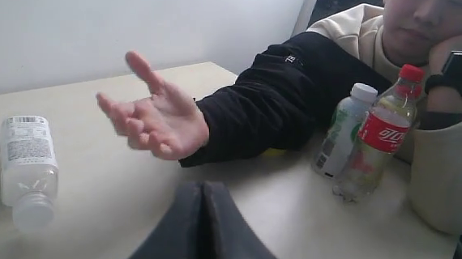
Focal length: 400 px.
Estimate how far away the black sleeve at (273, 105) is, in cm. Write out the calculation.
Actual size ≈ 17.4 cm
Edge pixels: (248, 69), (301, 146)
Apparent size = √((301 − 248)² + (146 − 69)²) = 93 px
Depth = focal length × actual size / apparent size = 400 × 17.4 / 93 = 74.8 cm
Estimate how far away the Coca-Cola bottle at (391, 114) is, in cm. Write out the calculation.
Actual size ≈ 24.5 cm
Edge pixels: (347, 201), (416, 67)
Apparent size = √((416 − 347)² + (201 − 67)²) = 151 px
Depth = focal length × actual size / apparent size = 400 × 24.5 / 151 = 64.9 cm
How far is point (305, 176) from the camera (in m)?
0.716
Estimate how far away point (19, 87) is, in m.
0.740
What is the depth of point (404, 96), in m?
0.604
